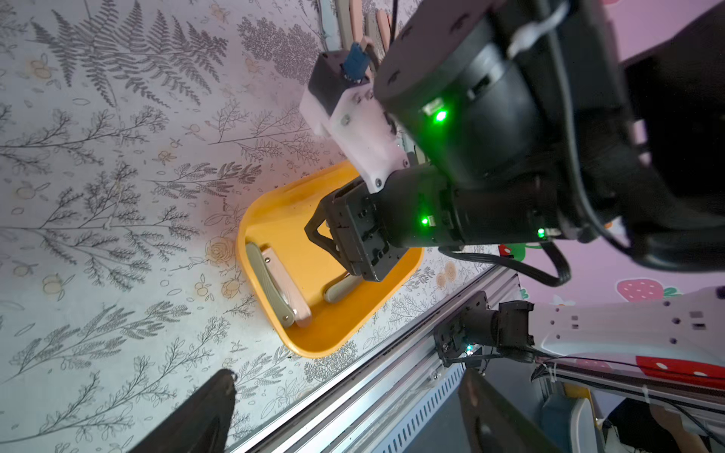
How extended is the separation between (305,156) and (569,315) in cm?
43.2

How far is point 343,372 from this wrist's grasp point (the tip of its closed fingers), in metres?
0.27

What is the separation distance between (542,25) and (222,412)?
142mm

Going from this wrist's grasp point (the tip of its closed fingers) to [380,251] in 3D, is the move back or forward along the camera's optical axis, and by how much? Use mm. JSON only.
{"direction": "forward", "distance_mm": 93}

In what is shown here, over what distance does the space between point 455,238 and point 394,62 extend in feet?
0.31

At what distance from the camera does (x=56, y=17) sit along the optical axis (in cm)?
21.6

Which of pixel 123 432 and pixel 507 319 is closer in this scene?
pixel 123 432

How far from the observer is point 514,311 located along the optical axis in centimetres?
43.1

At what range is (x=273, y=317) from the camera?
229 mm

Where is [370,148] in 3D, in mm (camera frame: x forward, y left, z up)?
(176, -12, 57)

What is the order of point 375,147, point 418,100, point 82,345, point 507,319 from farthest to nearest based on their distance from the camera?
point 507,319
point 82,345
point 375,147
point 418,100

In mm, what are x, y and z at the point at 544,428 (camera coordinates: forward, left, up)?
(618, -470, -443)

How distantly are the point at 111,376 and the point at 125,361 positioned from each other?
0.042ft

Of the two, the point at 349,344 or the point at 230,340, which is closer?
the point at 230,340

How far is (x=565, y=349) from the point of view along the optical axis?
1.150 ft

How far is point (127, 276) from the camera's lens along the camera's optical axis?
222 millimetres

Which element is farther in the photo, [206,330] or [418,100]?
[206,330]

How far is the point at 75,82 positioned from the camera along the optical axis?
0.714 feet

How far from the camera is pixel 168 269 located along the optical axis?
0.786 ft

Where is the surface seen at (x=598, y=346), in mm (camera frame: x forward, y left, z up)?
(320, -312, -132)

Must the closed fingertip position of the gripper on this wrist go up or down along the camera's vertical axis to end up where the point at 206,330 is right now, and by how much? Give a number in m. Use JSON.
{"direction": "down", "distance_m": 0.038}

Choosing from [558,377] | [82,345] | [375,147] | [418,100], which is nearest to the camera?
[418,100]

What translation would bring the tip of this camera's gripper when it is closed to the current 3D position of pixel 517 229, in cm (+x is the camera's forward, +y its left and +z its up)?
(2.8, -8.0, 5.3)

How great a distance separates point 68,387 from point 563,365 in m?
0.91

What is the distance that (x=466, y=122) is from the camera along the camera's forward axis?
87 millimetres

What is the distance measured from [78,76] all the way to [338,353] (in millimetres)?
372

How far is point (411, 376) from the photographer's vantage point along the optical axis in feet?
1.34
